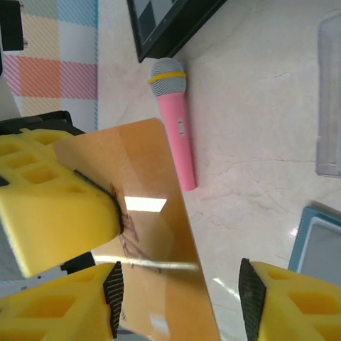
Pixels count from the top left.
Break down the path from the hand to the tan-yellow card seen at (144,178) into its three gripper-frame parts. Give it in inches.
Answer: left 0.4 inches, up 1.3 inches, forward 0.2 inches
